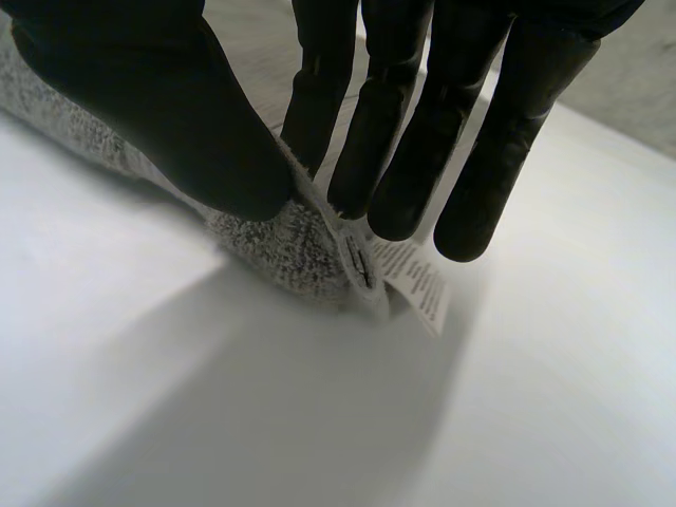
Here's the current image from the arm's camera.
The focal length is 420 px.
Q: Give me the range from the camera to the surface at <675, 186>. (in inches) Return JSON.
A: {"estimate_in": 18.4}
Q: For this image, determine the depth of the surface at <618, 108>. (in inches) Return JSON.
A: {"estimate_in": 21.9}
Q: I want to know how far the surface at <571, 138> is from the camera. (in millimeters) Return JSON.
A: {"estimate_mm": 482}
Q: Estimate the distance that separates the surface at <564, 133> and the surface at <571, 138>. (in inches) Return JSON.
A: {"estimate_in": 0.4}
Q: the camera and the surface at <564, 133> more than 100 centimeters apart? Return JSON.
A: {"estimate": false}
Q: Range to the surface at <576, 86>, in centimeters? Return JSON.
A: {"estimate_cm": 56.6}
